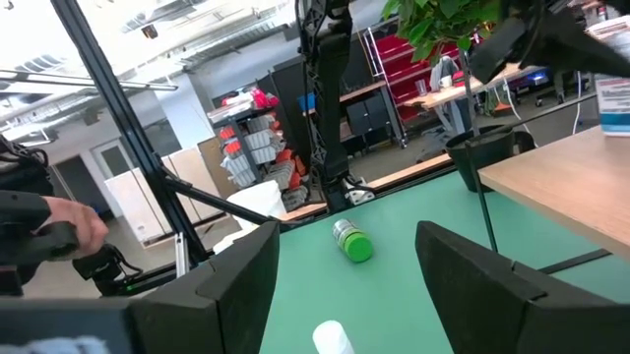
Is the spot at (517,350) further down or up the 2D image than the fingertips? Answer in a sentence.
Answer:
In the 2D image, the spot at (517,350) appears further down.
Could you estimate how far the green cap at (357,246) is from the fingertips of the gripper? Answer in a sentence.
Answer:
The Euclidean distance from the gripper fingertips to the green cap at (357,246) is 0.421 m.
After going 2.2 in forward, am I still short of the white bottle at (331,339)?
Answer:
yes
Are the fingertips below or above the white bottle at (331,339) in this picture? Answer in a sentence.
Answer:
In the picture, the fingertips are above the white bottle at (331,339).
